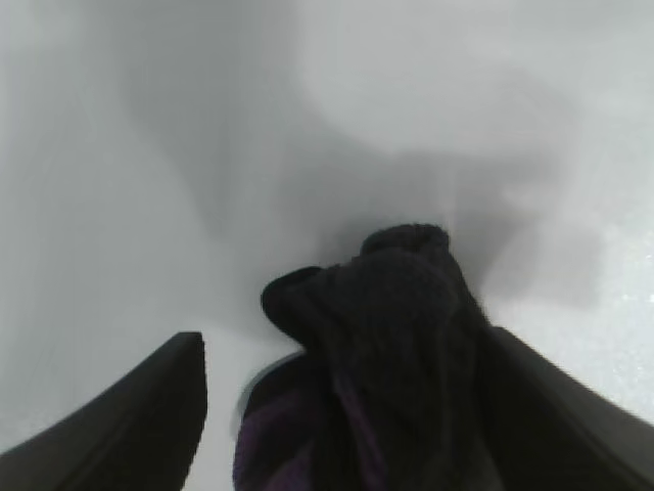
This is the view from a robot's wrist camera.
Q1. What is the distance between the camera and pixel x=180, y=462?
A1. Roughly 104 millimeters.

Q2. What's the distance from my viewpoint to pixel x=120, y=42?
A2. The depth is 167 millimeters.

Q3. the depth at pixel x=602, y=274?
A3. It's 157 millimeters away.

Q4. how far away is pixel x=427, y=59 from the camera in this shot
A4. It's 152 millimeters away.

